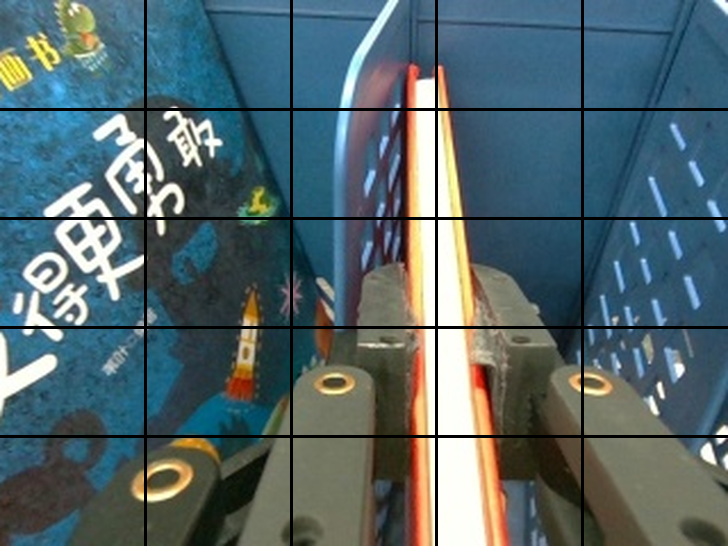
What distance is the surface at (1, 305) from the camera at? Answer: 4.2 inches
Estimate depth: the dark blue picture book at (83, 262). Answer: 4.9 inches
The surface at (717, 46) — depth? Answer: 4.5 inches
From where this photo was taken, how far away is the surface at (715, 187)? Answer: 4.3 inches
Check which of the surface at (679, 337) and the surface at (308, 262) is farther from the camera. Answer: the surface at (308, 262)
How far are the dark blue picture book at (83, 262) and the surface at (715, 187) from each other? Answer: 6.0 inches
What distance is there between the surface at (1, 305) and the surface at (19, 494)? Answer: 1.7 inches
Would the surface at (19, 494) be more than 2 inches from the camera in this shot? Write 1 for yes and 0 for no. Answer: 1
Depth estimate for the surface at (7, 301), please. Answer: 4.3 inches
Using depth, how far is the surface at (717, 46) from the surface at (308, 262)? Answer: 6.9 inches
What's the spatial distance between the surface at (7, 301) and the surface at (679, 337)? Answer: 6.1 inches
